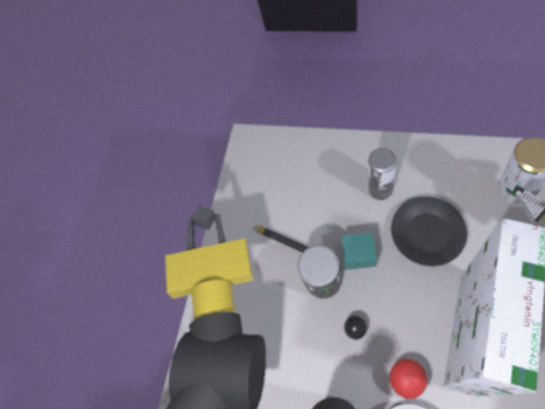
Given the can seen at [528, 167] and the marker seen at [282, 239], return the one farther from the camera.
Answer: marker
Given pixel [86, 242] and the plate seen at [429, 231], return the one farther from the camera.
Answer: pixel [86, 242]
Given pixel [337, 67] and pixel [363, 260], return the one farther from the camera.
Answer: pixel [337, 67]
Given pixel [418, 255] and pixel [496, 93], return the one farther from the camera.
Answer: pixel [496, 93]
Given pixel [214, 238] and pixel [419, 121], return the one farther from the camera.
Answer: pixel [419, 121]
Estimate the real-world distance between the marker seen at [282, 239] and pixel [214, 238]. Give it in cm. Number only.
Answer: 15.2
